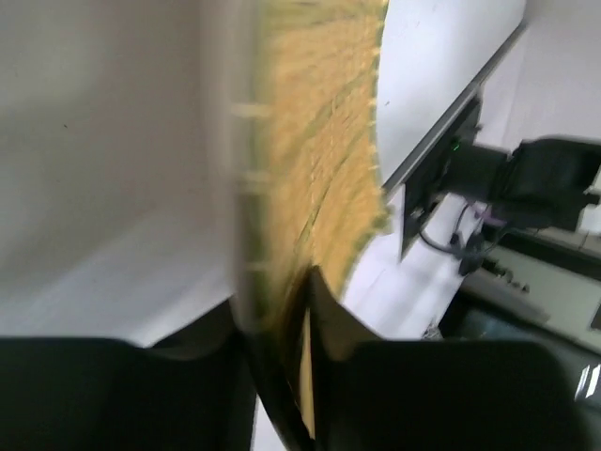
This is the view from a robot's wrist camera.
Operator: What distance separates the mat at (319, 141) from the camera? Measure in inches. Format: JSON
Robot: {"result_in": 7.4}
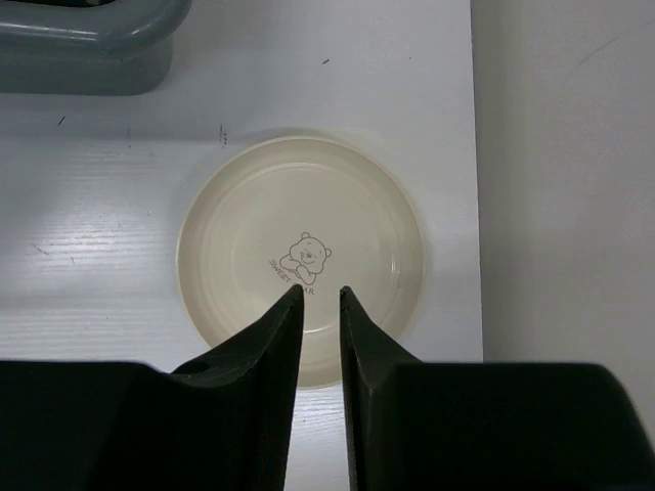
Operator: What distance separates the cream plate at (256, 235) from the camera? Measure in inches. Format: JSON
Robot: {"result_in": 13.1}
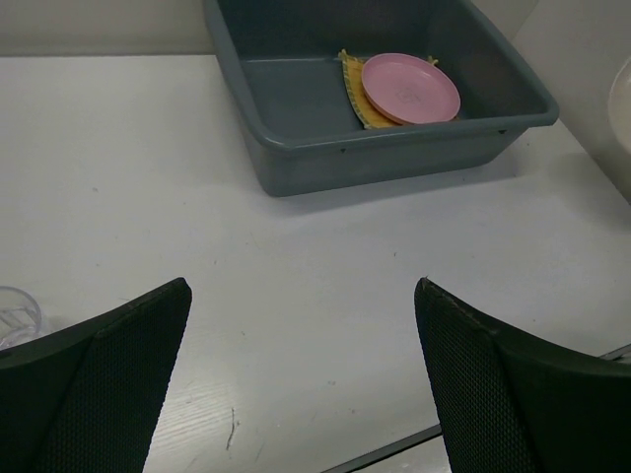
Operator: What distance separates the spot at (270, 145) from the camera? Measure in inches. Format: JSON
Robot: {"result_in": 17.4}
